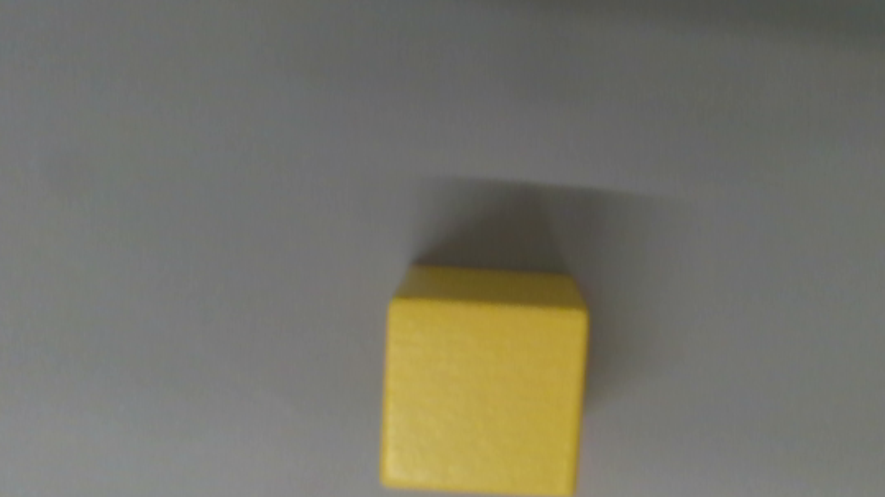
the yellow cube located at 485,345 measured width = 4 cm
